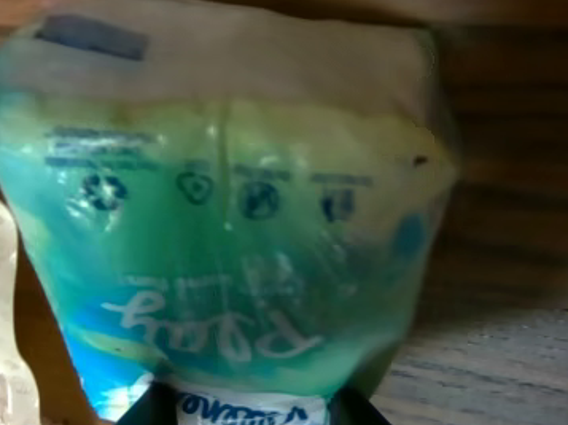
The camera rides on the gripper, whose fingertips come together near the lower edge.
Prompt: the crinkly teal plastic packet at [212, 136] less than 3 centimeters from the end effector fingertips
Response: no

